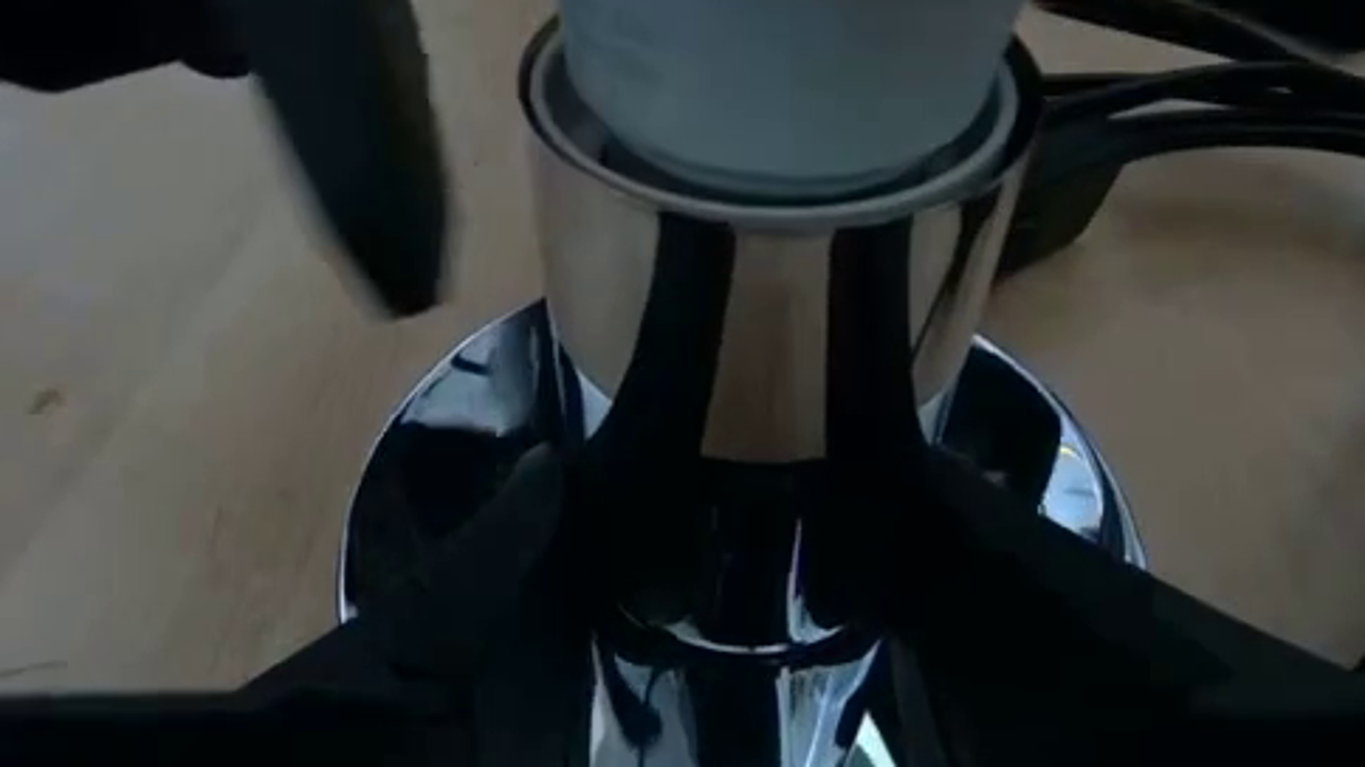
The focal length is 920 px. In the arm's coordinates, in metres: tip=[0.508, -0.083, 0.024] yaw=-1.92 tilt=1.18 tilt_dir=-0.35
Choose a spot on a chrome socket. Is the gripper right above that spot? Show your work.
Chrome socket: at (737, 418)
Where the gripper would land: (734, 613)
Offset right in the picture: about -0.004 m
Offset up in the picture: about -0.016 m (as if seen from straight overhead; perspective puts the point's pixel above the landing spot)
Picture right, in the arm's axes = (cos(yaw), sin(yaw)) = (cos(-1.92), sin(-1.92)) = (-0.342, -0.940)
Picture up, in the arm's axes = (-sin(yaw), cos(yaw)) = (0.940, -0.342)
Move = offset right * picture right + offset up * picture up = -0.004 * (-0.342, -0.940) + (-0.016) * (0.940, -0.342) = (-0.014, 0.009) m
New position = tip + move = (0.508, -0.083) + (-0.014, 0.009) = (0.494, -0.074) m
Distance to move = sqrt((-0.014)^2 + 0.009^2) = 0.017 m
Lined up (within 0.02 m)? 0.017 < 0.02, so yes
